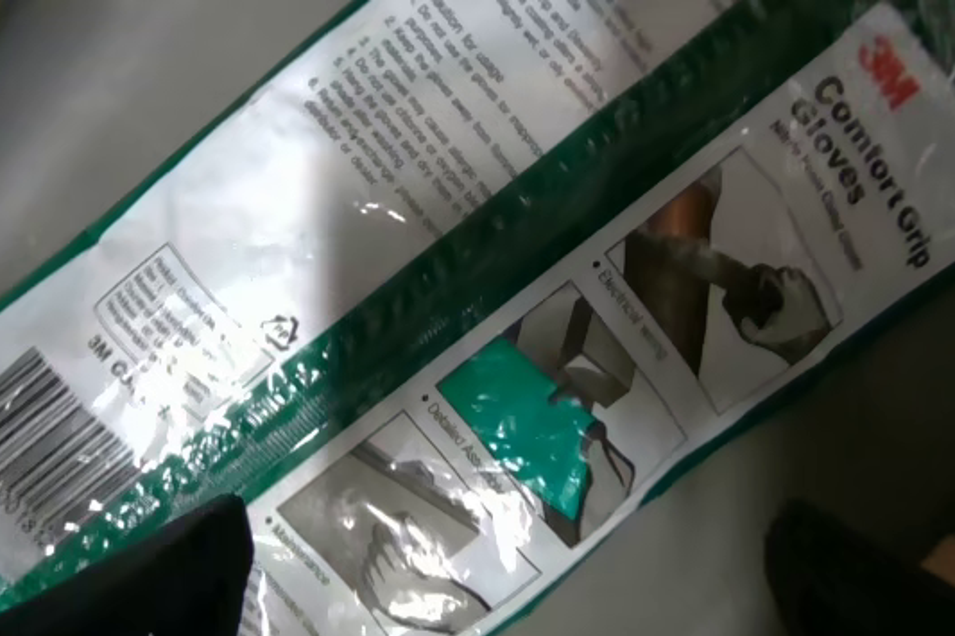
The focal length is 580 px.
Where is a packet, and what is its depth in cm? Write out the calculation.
Pixel: (350, 357)
Edges: (305, 45), (648, 493)
Span in the image = sqrt((648 - 305)^2 + (493 - 45)^2) = 564 px
Actual span: about 12.9 cm
Depth = focal length * actual span / span in the image = 580 * 12.9 / 564 = 13.3 cm
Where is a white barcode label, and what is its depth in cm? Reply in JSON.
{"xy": [40, 454], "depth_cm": 13.2}
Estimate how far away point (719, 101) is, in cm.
12.8
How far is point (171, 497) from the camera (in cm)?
13.4
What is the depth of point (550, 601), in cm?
14.6
